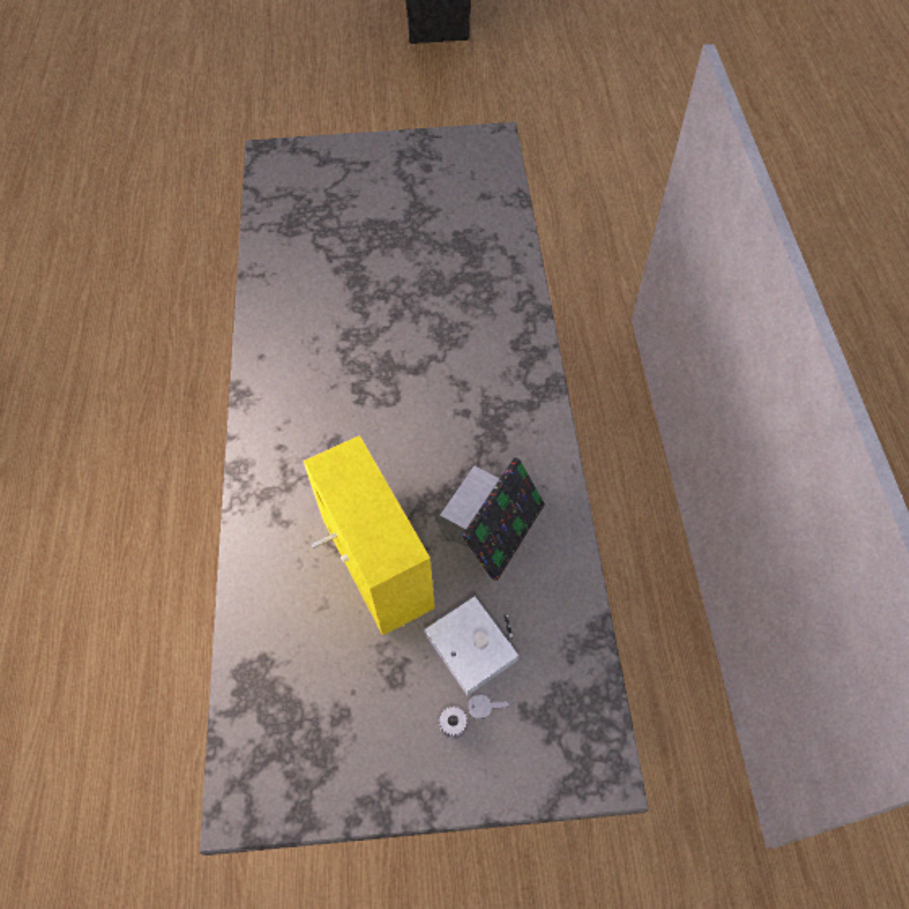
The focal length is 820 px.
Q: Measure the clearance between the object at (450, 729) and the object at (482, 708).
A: 0.3 inches.
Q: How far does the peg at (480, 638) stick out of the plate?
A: 0.6 inches.
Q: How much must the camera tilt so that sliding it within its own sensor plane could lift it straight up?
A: 59°.
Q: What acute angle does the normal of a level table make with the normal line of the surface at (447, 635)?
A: 0°.
